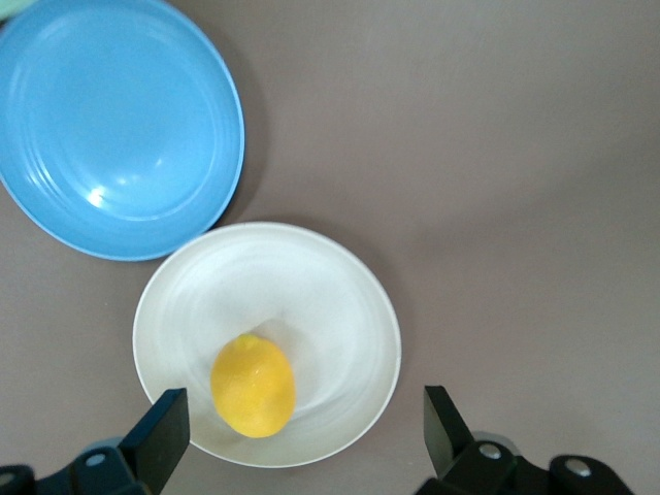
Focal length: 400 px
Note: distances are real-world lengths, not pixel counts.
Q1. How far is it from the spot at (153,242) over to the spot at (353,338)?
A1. As the crow flies, the spot at (153,242) to the spot at (353,338) is 18.2 cm.

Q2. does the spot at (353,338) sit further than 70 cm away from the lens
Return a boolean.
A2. false

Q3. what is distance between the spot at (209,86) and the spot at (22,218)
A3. The distance of the spot at (209,86) from the spot at (22,218) is about 20.3 cm.

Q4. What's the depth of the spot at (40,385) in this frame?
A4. The z-distance from the camera to the spot at (40,385) is 37.7 cm.

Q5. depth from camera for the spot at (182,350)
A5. The scene depth at the spot at (182,350) is 35.0 cm.

